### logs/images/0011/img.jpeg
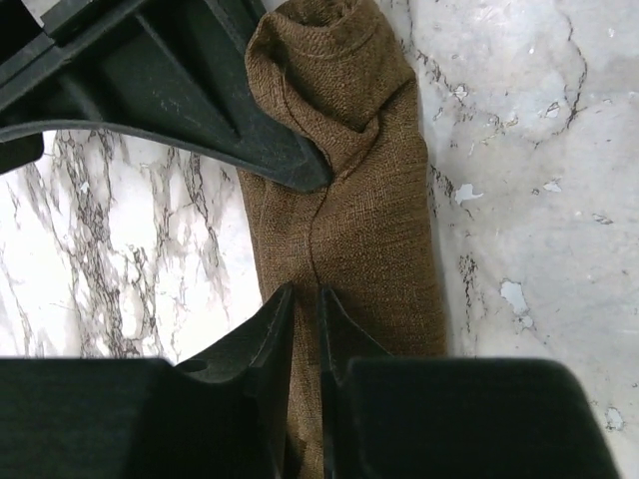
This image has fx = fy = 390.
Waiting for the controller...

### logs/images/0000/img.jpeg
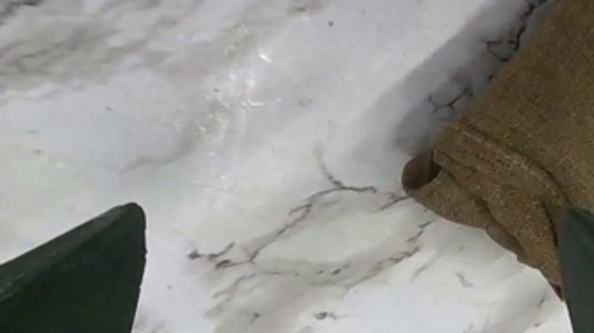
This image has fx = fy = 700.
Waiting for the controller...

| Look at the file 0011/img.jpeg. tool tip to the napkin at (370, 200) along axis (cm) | 2.1 |
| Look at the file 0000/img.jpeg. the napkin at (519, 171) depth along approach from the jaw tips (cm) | 4.0 |
